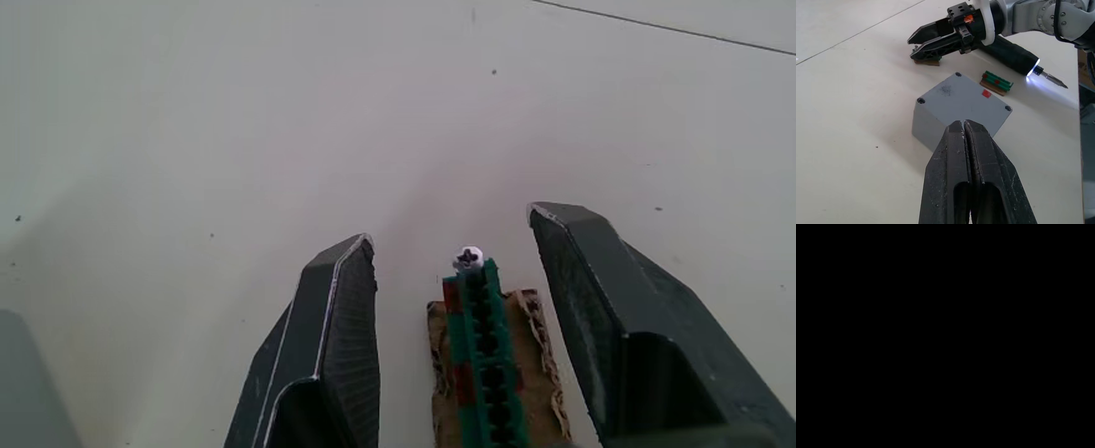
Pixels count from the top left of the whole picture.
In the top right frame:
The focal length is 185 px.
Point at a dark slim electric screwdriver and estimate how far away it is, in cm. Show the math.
Pixel: (1010, 52)
Edge pixels: (1020, 73), (1031, 53)
Size in pixels = √((1031 − 1020)² + (73 − 53)²) = 23 px
Physical size ≈ 3.9 cm
Distance = focal length × physical size ÷ size in pixels = 185 × 3.9 ÷ 23 = 31.4 cm
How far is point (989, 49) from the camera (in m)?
0.34
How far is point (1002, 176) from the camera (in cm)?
6.1
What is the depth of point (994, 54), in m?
0.34
